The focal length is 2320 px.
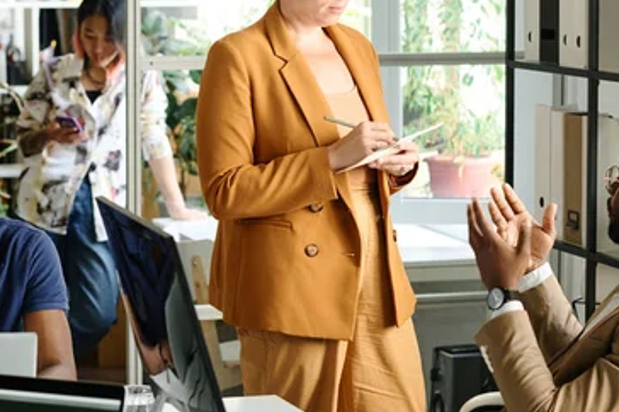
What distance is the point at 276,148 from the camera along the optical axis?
5196mm

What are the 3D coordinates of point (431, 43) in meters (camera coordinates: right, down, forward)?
(0.39, -0.52, 7.47)

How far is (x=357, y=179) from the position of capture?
5220 mm

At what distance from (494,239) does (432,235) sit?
3281 millimetres

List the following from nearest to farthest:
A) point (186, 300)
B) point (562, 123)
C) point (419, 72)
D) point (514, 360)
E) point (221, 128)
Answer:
point (186, 300) → point (514, 360) → point (221, 128) → point (562, 123) → point (419, 72)

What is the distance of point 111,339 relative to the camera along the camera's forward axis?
783 cm

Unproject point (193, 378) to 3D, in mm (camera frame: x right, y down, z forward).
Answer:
(-170, 251, 3378)

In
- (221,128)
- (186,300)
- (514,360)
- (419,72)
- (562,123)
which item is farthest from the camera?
(419,72)

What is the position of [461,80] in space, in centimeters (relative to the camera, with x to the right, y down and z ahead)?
(50, -41, 757)

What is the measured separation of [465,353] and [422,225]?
2.30ft

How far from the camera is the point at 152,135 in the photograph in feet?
22.8

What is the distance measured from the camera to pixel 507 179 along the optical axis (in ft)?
22.6

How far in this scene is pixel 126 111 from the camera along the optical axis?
694cm

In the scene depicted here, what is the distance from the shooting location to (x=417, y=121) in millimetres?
7532

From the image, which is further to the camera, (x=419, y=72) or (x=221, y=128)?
(x=419, y=72)

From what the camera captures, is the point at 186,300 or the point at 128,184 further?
the point at 128,184

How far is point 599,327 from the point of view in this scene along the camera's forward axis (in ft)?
13.6

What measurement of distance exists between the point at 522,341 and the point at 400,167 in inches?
42.4

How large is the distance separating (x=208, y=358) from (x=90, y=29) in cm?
432

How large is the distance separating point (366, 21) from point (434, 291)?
91 cm

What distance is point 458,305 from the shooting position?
7575 millimetres

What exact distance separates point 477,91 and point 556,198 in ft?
3.87

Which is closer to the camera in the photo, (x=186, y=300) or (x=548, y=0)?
(x=186, y=300)
